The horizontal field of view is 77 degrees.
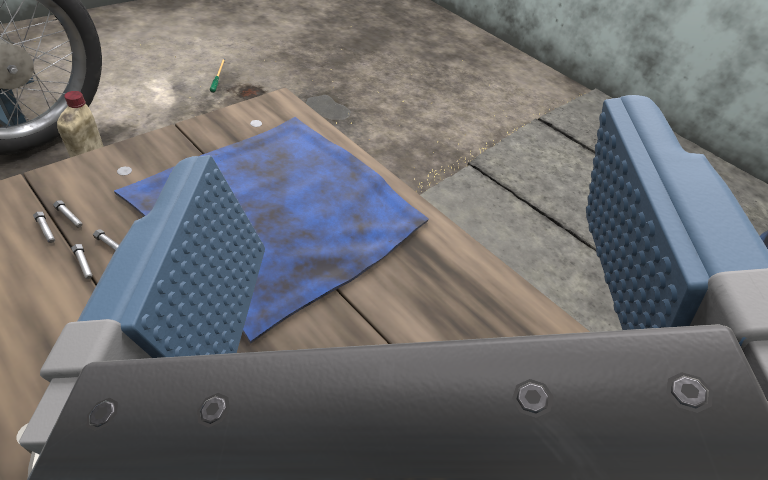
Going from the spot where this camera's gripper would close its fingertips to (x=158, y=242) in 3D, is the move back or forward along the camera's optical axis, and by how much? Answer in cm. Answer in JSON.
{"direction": "back", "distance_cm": 2.5}

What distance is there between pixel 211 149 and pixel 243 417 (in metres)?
0.531

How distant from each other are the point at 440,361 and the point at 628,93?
272.2 cm

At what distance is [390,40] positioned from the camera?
257.1cm

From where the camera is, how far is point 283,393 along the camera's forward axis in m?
0.067

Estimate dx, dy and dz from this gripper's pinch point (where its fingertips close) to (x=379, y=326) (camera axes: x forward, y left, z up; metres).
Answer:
(0.296, 0.010, -0.091)

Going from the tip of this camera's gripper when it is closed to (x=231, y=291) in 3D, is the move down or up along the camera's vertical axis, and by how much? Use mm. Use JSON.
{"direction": "down", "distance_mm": 28}

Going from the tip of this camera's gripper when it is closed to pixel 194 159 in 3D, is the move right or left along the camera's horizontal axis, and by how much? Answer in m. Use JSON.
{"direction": "left", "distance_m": 0.054}

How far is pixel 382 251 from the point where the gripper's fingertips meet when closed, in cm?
34.8

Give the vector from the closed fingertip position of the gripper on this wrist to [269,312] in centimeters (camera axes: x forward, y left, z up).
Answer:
(28.4, 10.4, -7.7)

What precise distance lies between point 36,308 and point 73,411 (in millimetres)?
397

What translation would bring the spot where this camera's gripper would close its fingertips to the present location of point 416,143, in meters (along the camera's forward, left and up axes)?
(1.864, -0.128, 0.382)

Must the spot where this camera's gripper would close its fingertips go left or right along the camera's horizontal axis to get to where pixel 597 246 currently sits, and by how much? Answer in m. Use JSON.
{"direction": "right", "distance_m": 0.049}

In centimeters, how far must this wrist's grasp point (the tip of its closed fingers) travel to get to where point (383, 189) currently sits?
41.1

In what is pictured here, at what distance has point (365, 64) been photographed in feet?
7.758

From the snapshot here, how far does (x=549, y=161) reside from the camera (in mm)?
2014

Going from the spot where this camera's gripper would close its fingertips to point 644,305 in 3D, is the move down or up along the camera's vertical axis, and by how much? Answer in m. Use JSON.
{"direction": "down", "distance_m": 0.027}

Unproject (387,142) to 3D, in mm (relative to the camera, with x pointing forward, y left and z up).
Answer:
(1971, -14, 396)

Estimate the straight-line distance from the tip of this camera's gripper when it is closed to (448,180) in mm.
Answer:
1730

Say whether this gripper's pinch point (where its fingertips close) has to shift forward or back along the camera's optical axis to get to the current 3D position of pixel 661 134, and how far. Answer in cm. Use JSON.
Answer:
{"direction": "back", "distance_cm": 3.4}
